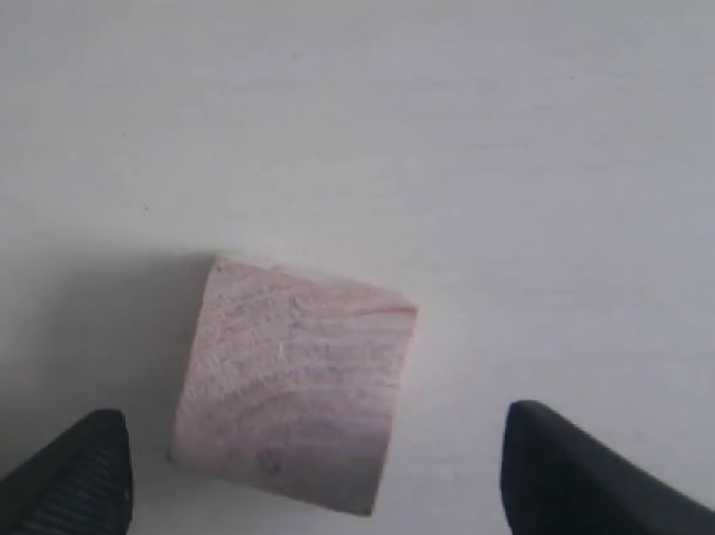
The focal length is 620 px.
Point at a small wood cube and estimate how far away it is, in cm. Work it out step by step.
Pixel: (292, 398)
Edges: (267, 492), (318, 274)
Size in the image = sqrt((318 - 267)^2 + (492 - 274)^2) = 224 px
Physical size ≈ 4.1 cm
Distance = focal length * physical size / size in the image = 620 * 4.1 / 224 = 11.3 cm
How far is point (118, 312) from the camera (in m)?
0.16
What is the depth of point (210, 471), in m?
0.12
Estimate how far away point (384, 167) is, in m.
0.15
